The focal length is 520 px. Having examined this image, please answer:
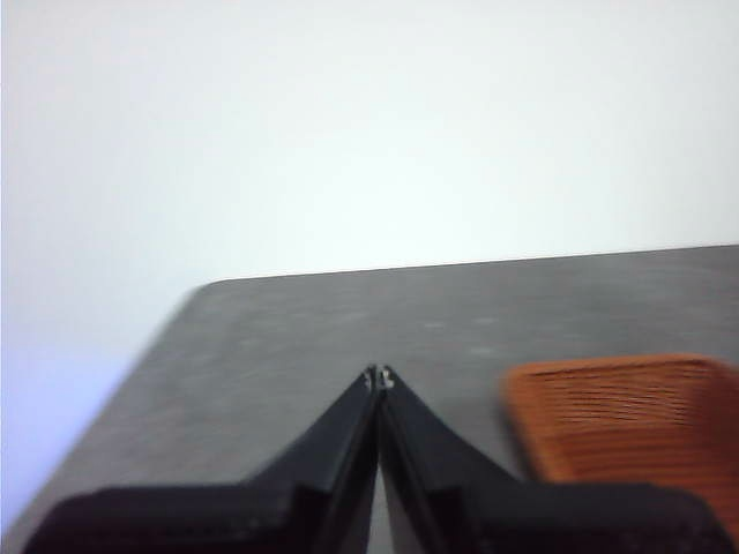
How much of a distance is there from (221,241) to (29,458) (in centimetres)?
53.9

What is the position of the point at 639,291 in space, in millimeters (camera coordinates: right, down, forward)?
(344, 18, 696)

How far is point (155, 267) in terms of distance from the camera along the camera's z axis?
817mm

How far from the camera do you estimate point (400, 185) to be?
777 mm

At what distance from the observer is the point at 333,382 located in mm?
562

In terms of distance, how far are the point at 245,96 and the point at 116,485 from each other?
1.674ft

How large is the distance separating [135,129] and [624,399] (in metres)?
0.69

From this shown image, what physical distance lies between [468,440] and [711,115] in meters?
0.61

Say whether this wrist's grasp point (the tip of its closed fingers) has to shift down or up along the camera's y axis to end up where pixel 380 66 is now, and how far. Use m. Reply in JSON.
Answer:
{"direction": "up", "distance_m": 0.317}

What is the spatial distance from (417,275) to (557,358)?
28.4cm

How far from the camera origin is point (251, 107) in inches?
28.76

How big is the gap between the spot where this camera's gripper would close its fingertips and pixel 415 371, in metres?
0.46

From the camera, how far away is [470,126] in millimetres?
747

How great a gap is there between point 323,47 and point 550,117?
32.8cm

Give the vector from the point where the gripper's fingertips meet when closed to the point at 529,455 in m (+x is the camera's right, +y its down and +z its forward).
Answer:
(0.126, 0.120, 0.321)

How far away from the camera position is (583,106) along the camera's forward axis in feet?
2.42

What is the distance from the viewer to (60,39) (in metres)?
0.69

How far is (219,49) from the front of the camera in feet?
2.30

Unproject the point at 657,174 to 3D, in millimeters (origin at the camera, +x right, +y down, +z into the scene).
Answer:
(411, -152, 776)

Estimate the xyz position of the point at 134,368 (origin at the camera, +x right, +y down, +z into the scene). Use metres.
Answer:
(-0.287, 0.108, 0.621)

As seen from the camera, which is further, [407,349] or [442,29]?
[442,29]

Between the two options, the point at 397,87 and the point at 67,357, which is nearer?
the point at 397,87

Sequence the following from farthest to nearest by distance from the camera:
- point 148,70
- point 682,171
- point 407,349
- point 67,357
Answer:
point 67,357 → point 682,171 → point 148,70 → point 407,349

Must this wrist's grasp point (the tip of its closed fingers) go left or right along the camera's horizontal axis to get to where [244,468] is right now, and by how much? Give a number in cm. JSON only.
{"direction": "left", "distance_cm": 11.7}

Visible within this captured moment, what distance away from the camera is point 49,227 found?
787 millimetres

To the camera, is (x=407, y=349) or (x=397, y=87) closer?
(x=407, y=349)

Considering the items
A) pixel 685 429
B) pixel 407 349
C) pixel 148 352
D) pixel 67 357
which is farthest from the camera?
pixel 67 357
